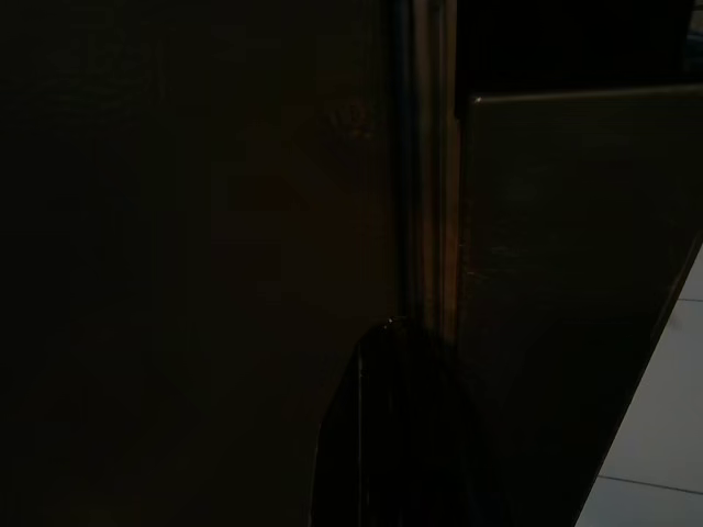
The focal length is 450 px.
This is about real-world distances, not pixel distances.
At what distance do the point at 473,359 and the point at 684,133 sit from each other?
0.060 m

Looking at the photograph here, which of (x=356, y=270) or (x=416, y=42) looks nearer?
(x=416, y=42)

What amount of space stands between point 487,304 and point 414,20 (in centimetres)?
5.7

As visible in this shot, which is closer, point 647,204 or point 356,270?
point 647,204

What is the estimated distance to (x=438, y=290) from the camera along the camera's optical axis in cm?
9.4

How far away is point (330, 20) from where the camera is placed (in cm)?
8.0

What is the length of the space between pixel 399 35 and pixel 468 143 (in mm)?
22

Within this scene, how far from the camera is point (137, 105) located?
0.096 meters

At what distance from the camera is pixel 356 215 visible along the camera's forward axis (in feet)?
0.313

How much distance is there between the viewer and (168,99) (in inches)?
3.66

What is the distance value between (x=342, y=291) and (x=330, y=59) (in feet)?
0.167

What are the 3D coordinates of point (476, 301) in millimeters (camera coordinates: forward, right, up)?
(94, 27, -10)

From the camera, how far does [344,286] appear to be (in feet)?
0.343

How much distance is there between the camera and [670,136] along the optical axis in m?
0.072

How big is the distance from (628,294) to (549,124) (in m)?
0.042

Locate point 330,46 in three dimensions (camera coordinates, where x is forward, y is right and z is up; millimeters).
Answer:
(81, -4, 38)

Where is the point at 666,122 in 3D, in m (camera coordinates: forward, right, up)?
(0.071, 0.051, 0.021)

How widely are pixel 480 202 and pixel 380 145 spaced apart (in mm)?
22

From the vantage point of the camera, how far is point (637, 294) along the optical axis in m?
0.089

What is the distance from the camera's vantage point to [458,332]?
0.324 feet
